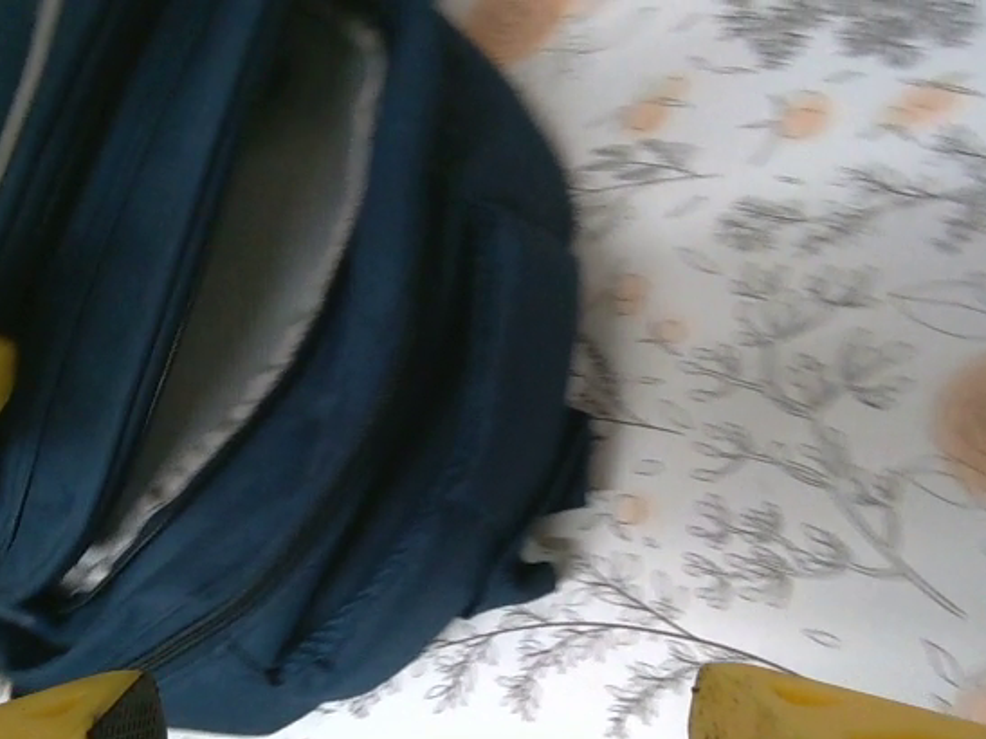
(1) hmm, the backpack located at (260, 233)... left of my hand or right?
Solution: Left
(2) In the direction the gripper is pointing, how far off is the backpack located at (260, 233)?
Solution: 14.0 centimetres
